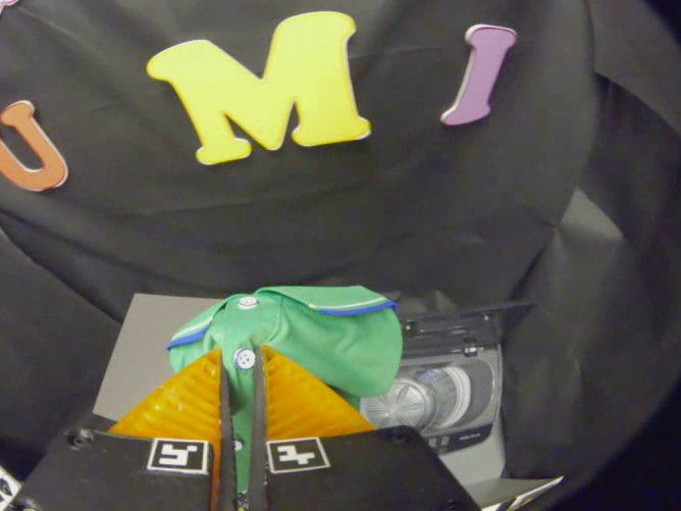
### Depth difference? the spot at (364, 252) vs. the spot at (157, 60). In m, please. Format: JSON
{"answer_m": 0.722}

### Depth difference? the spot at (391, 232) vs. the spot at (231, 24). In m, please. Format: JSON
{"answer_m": 0.646}

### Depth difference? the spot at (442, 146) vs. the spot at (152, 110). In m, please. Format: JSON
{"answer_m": 0.235}

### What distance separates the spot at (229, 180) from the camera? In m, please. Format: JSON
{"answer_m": 0.669}

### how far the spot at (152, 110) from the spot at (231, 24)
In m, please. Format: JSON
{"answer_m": 0.239}

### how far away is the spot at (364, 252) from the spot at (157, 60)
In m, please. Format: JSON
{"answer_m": 0.871}

